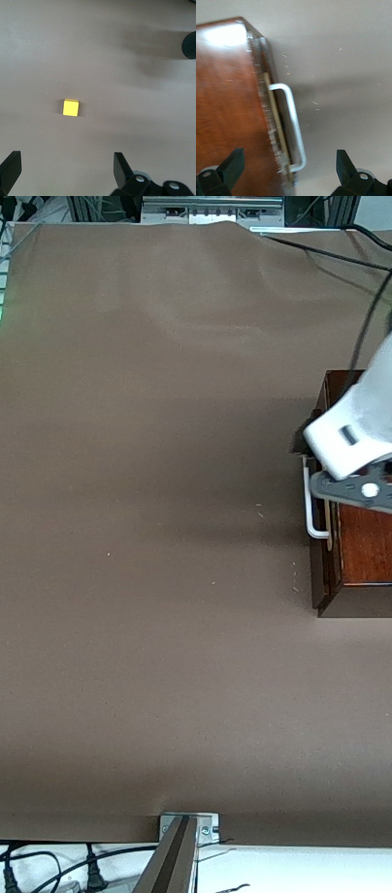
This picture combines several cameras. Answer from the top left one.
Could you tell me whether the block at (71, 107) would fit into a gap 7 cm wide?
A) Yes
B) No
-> A)
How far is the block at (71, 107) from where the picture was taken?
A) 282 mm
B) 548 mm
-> B)
